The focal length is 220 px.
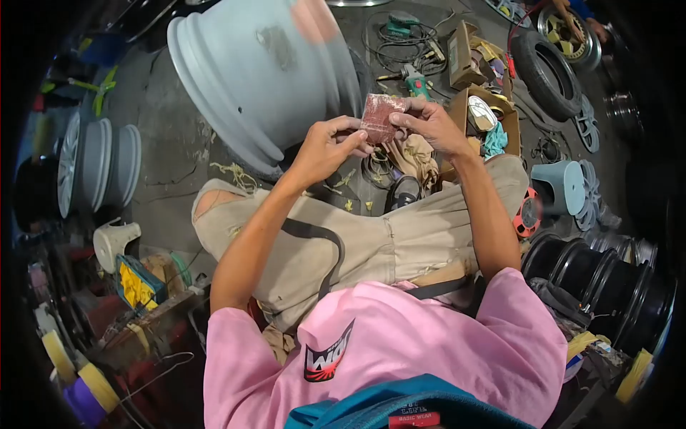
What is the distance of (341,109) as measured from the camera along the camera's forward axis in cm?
36.8

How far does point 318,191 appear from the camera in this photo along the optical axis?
0.73 meters

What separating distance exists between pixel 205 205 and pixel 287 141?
0.20 meters

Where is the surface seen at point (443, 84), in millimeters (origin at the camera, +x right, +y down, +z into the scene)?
(376, -554, 685)

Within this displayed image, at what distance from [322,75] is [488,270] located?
16.84 inches

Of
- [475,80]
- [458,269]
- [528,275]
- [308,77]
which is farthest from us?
[528,275]

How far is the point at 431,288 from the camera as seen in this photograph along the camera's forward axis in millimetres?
392

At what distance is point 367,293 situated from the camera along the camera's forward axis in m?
0.31

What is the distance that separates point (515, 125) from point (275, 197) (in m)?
0.85

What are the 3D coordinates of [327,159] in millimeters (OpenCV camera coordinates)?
(-30, -89, 296)

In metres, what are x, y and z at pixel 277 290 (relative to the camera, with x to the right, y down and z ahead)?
(-0.135, 0.127, 0.387)

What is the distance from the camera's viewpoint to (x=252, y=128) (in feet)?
1.01

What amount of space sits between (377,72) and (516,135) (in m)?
0.58

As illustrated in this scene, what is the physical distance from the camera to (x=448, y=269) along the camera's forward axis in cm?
37.2

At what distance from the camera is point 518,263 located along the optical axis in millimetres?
299

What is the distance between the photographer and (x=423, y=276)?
0.37 m

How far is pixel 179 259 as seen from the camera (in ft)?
2.45

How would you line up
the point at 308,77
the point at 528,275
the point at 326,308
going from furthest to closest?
the point at 528,275
the point at 326,308
the point at 308,77

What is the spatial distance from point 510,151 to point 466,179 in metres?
0.54

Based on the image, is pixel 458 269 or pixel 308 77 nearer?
pixel 308 77

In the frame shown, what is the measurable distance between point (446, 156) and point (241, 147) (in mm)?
336

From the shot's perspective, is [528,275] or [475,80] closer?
[475,80]

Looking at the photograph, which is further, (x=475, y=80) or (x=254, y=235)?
(x=475, y=80)
